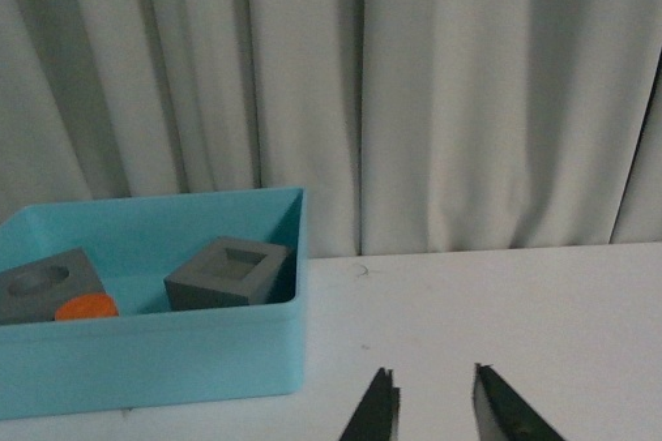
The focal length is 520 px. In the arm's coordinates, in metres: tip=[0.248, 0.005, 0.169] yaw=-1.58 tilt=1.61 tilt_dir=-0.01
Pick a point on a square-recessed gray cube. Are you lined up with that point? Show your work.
Square-recessed gray cube: pixel (234, 272)
Where the gripper would land if it went straight down: below the image
Error right in the image ≈ -0.146 m
Error up in the image ≈ 0.357 m
Image right, in the arm's axes = (cos(yaw), sin(yaw)) = (cos(-1.58), sin(-1.58)) = (-0.009, -1.000)
Image up, in the arm's axes = (-sin(yaw), cos(yaw)) = (1.000, -0.009)
Move = error right × image right + error up × image up = -0.146 × (-0.009, -1.000) + 0.357 × (1.000, -0.009) = (0.358, 0.143) m
Target = tip + move = (0.248, 0.005) + (0.358, 0.143) = (0.606, 0.148) m
Length of the move = √(0.358² + 0.143²) = 0.386 m
Lined up (within 0.02 m)? 0.386 ≥ 0.02, so no
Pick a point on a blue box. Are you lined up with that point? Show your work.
Blue box: pixel (153, 354)
Where the gripper would land if it went straight down: below the image
Error right in the image ≈ -0.188 m
Error up in the image ≈ 0.251 m
Image right, in the arm's axes = (cos(yaw), sin(yaw)) = (cos(-1.58), sin(-1.58)) = (-0.009, -1.000)
Image up, in the arm's axes = (-sin(yaw), cos(yaw)) = (1.000, -0.009)
Move = error right × image right + error up × image up = -0.188 × (-0.009, -1.000) + 0.251 × (1.000, -0.009) = (0.253, 0.186) m
Target = tip + move = (0.248, 0.005) + (0.253, 0.186) = (0.501, 0.191) m
Length of the move = √(0.253² + 0.186²) = 0.314 m
Lined up (within 0.02 m)? 0.314 ≥ 0.02, so no
